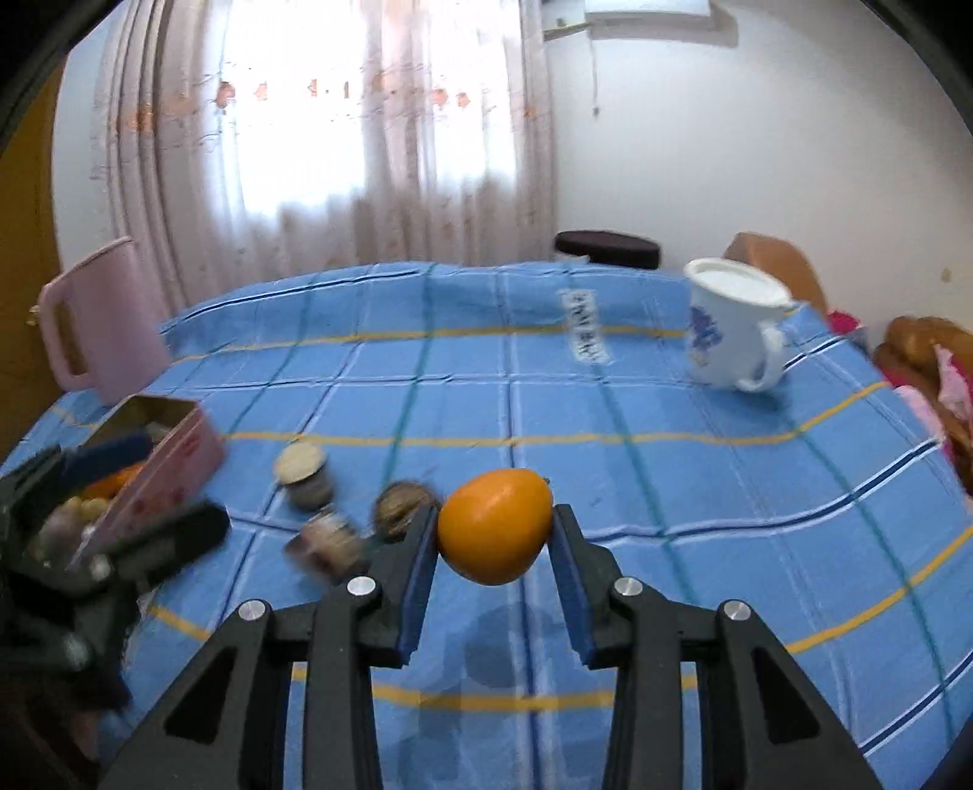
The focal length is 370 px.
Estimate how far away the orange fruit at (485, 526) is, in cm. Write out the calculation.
Physical size ≈ 3.4 cm
Opposite edges: (438, 526), (550, 526)
Size in pixels = 550 - 438 = 112 px
Depth = focal length * physical size / size in pixels = 370 * 3.4 / 112 = 11.2 cm
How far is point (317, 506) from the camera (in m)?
0.197
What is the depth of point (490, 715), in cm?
10.8
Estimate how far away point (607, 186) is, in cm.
196.5
